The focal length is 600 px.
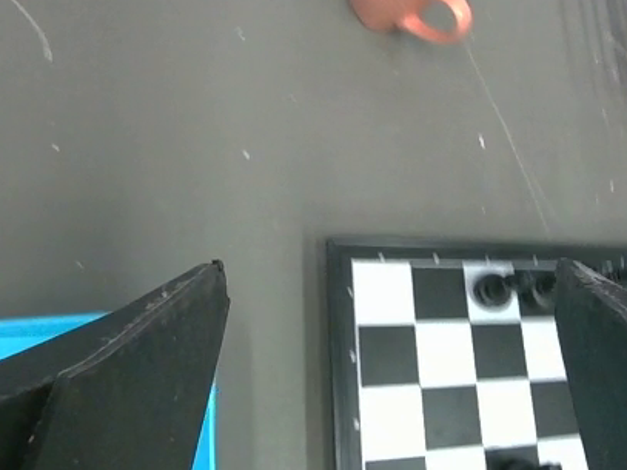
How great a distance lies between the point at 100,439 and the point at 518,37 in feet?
1.49

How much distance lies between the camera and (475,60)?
1.444 feet

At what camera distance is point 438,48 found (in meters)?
0.43

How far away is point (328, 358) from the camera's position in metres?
0.34

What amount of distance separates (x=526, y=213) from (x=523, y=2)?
7.38 inches

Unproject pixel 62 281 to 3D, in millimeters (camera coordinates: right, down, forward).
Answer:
(-130, 24, 332)

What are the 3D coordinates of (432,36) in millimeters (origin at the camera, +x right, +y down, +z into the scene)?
(80, -135, 394)

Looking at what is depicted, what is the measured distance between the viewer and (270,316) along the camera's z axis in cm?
35.2

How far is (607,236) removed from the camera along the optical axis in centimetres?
42.4

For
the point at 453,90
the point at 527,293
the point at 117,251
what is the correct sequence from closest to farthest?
the point at 117,251
the point at 527,293
the point at 453,90

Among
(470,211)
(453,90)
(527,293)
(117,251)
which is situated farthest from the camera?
(453,90)

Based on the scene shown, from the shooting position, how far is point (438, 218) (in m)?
0.40

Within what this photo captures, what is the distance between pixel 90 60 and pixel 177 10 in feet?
0.21

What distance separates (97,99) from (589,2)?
40.6 centimetres

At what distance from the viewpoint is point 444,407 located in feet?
1.11

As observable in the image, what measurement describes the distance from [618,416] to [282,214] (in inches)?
11.11

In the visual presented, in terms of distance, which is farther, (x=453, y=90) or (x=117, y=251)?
(x=453, y=90)

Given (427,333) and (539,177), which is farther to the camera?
(539,177)

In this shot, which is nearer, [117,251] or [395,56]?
[117,251]

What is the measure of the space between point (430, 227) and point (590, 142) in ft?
0.54

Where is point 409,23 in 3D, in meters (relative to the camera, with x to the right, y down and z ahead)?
(0.066, -0.146, 0.403)

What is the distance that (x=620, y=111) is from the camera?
463 mm

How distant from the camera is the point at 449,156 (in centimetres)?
41.1
